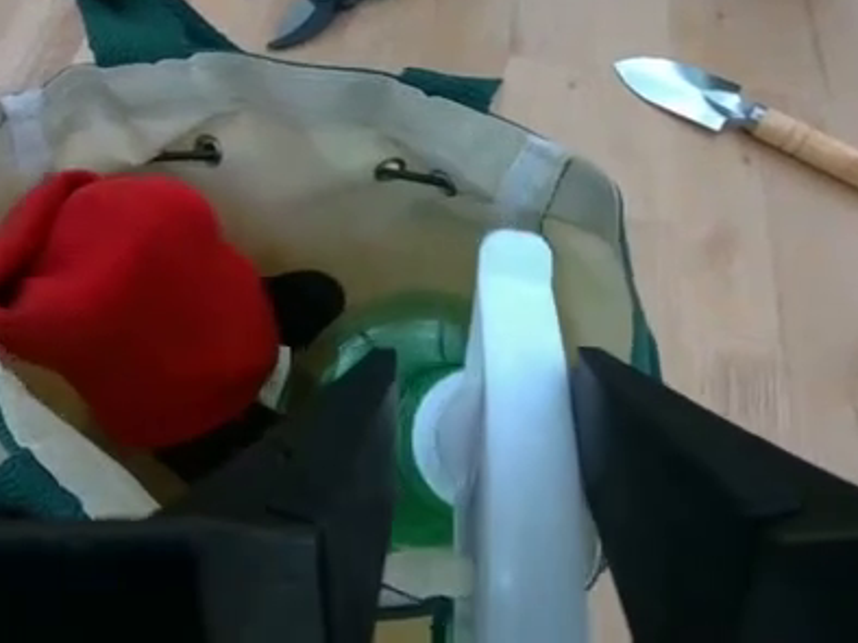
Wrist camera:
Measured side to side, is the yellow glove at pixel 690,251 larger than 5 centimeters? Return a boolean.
I don't see the yellow glove anywhere in the frame.

Can you see the red glove? Return a boolean.
True

